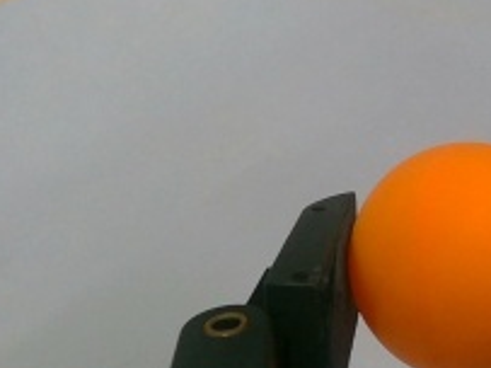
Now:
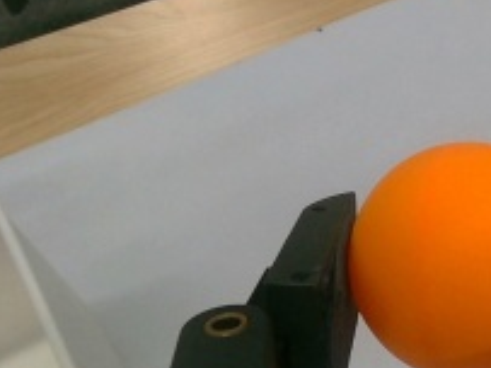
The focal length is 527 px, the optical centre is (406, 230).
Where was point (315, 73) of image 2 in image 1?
out of view
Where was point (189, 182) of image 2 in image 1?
out of view
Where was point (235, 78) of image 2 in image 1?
out of view
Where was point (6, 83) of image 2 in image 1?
out of view
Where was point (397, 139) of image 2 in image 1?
out of view
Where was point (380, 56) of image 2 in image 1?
out of view
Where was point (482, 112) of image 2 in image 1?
[80, 157]
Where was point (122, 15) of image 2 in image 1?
out of view
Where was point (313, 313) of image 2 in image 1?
on the gripper
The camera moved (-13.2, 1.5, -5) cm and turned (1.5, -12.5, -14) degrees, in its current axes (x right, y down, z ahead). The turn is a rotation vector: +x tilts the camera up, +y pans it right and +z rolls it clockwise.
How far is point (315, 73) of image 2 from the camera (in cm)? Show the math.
In image 1: out of view, so can't triangulate
Estimated depth ≈ 32.4 cm
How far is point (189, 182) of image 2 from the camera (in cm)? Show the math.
In image 1: out of view, so can't triangulate
Estimated depth ≈ 27.9 cm
